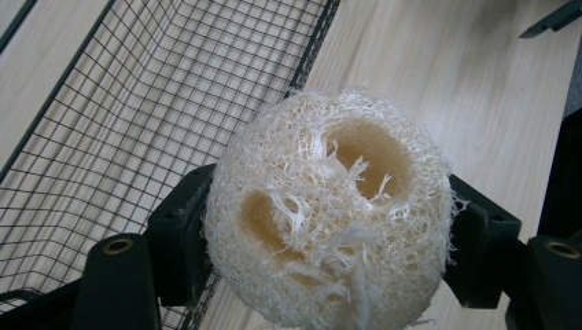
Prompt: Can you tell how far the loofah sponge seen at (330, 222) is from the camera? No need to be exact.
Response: Estimated at 0.07 m.

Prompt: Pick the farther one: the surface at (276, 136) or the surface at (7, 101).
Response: That's the surface at (7, 101).

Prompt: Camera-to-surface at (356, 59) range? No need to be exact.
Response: 0.29 m from the camera.

